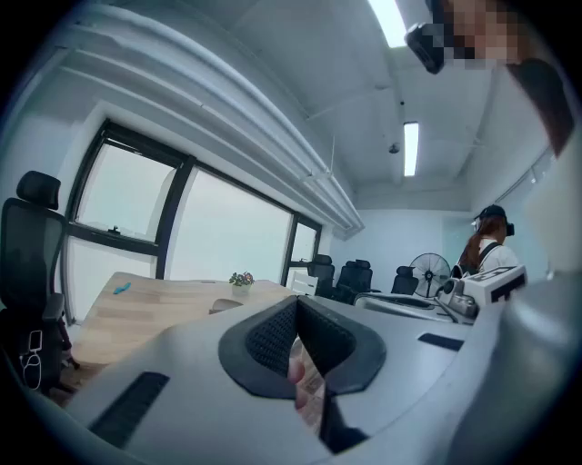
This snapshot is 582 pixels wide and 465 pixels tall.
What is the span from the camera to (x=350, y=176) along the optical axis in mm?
3394

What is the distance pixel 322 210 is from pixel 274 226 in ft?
3.201

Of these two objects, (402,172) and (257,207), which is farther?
(402,172)

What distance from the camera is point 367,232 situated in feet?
10.606

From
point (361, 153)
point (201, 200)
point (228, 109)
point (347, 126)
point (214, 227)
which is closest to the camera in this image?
point (228, 109)

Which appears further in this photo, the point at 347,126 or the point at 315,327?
the point at 347,126

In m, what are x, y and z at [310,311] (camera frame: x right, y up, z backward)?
(0.012, -0.057, -0.087)

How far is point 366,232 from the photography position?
3.241 m

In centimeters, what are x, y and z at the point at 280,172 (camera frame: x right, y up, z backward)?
(-14.6, 71.2, -157.8)

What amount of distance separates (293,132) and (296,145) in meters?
0.129

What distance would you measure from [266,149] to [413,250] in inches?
135.78

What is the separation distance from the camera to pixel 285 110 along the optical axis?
147.0cm

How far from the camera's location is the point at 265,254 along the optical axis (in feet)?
6.343

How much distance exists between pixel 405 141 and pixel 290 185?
1751 mm

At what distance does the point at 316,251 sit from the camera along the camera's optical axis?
9.362ft

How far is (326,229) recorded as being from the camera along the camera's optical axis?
287.8 cm

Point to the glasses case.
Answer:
[222, 306]

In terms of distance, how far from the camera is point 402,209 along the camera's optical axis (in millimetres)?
2826
